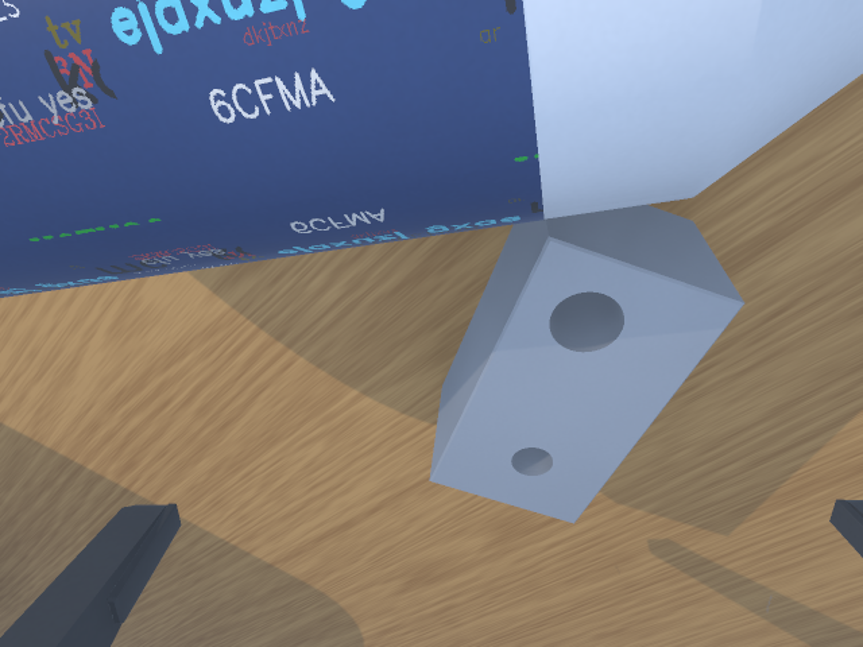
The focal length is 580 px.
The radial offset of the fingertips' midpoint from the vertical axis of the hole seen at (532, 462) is 2.1 cm.
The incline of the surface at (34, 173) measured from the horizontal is 15°.
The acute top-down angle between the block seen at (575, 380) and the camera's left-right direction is 72°.
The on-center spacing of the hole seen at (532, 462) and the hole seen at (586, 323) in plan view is 3.9 cm.
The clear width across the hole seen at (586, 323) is 1.4 cm.
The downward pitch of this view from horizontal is 55°.
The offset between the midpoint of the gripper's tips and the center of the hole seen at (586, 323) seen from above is 2.4 cm.
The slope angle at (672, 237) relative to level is 90°.
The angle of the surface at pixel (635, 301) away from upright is 90°.
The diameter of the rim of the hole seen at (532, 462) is 0.9 cm.
